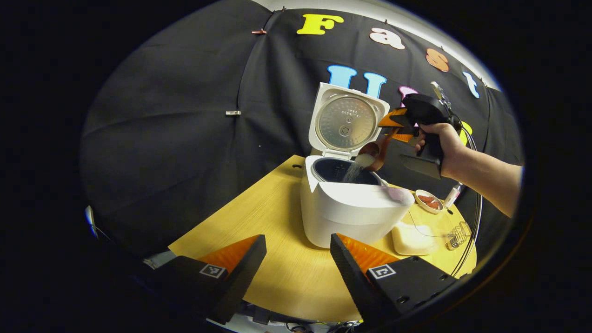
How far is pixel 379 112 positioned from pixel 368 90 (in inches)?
15.38

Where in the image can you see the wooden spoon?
[375, 154]

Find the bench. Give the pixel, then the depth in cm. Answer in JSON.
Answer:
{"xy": [258, 217], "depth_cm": 37.1}

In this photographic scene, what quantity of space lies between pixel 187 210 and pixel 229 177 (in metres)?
0.38

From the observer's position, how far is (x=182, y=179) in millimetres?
578

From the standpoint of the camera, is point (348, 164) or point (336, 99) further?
point (348, 164)

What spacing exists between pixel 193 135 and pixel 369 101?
74.7cm

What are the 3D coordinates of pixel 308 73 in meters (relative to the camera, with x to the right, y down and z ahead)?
(0.071, -0.607, 0.698)

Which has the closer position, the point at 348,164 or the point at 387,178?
the point at 348,164

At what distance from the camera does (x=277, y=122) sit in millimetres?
836

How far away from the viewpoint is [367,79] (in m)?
0.61

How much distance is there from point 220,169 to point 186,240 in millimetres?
651

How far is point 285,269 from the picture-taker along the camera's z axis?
0.771 feet

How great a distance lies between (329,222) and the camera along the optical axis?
0.24 m

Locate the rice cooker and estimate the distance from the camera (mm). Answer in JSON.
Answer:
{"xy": [344, 208], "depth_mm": 220}

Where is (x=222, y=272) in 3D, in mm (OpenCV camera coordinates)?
(-45, 73, 60)

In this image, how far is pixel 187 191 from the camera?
62.0 centimetres

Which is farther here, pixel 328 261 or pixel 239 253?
pixel 328 261

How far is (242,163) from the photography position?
919 millimetres

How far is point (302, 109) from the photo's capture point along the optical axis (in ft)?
2.56
